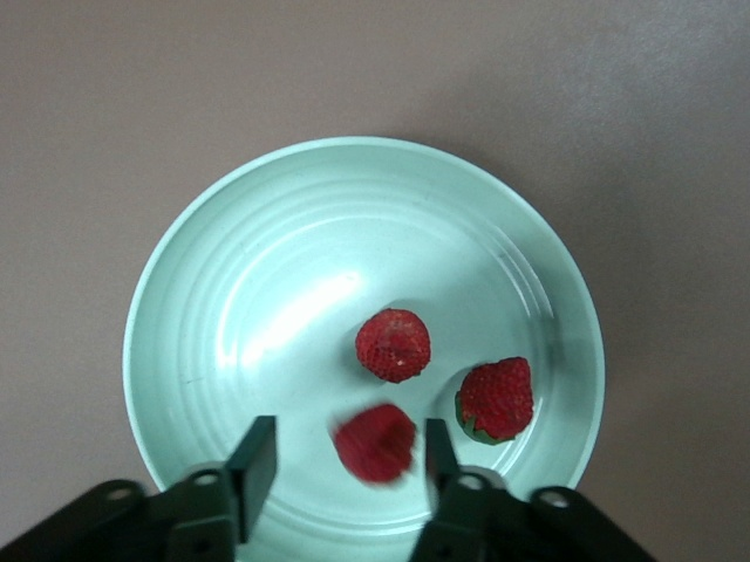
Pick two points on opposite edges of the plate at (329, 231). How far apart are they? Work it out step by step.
True span ≈ 19.4 cm
Opposite edges: (138, 443), (568, 255)
Span in pixels = sqrt((568 - 138)^2 + (443 - 255)^2) = 469 px
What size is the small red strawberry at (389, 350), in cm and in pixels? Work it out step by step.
True span ≈ 2.9 cm
Opposite edges: (369, 371), (420, 319)
Span in pixels = sqrt((420 - 369)^2 + (371 - 319)^2) = 73 px
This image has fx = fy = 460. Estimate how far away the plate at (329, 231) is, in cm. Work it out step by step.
Distance from the camera = focal length * true span / span in pixels = 460 * 19.4 / 469 = 19.0 cm
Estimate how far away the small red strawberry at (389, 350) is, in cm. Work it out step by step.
Distance from the camera = focal length * true span / span in pixels = 460 * 2.9 / 73 = 18.3 cm
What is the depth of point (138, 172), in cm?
20.7
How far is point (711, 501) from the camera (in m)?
0.210
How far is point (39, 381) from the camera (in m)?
0.222
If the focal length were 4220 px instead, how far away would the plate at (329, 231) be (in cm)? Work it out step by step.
Distance from the camera = focal length * true span / span in pixels = 4220 * 19.4 / 469 = 174.6 cm
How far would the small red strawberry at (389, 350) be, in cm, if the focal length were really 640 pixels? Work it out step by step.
Distance from the camera = focal length * true span / span in pixels = 640 * 2.9 / 73 = 25.4 cm
